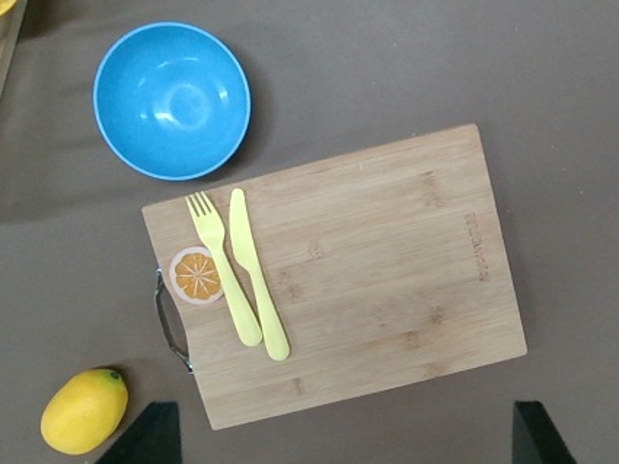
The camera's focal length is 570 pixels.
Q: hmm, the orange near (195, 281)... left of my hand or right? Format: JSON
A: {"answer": "left"}
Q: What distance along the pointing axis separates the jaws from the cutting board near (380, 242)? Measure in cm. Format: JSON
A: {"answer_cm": 38.0}
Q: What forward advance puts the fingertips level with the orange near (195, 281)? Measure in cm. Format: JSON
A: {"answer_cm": 37.3}
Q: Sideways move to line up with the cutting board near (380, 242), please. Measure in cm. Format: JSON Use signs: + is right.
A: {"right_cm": 0.7}
